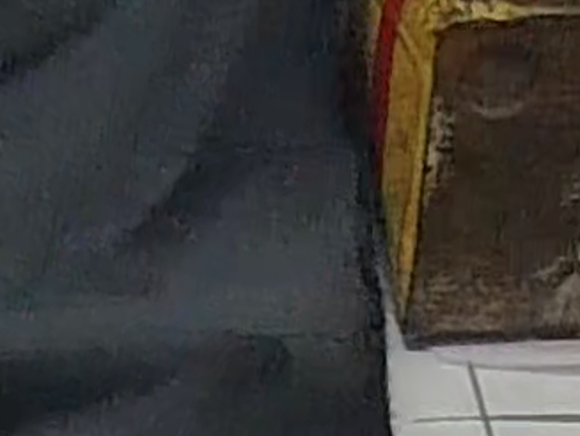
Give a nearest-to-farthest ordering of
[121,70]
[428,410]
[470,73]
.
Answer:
1. [470,73]
2. [428,410]
3. [121,70]

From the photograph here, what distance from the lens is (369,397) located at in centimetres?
70.0

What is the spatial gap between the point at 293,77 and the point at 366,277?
0.143 metres

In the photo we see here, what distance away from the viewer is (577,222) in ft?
2.307

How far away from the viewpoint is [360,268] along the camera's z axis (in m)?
0.738

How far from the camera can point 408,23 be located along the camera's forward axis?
0.666 meters

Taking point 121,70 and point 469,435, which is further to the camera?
point 121,70

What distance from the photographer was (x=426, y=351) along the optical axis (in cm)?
73.7

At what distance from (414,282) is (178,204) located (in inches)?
6.27

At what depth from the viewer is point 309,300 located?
73.3cm

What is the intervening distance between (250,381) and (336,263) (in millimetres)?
95

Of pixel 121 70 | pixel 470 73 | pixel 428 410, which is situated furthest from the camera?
pixel 121 70

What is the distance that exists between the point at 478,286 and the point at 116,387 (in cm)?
23.2

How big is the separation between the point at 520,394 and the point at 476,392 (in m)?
0.028

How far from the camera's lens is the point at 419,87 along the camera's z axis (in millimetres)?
657

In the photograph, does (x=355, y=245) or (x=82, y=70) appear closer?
(x=355, y=245)

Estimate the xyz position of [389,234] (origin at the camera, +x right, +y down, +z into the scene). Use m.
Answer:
(0.062, 0.011, 0.718)

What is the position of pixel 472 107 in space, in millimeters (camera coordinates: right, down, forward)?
(104, -63, 651)

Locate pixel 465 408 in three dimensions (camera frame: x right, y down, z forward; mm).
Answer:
(108, 117, 704)

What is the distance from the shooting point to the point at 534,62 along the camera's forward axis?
2.084 ft

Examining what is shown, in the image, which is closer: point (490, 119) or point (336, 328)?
point (490, 119)

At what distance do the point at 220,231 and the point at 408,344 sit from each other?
141mm

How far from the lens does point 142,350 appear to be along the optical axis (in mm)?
712
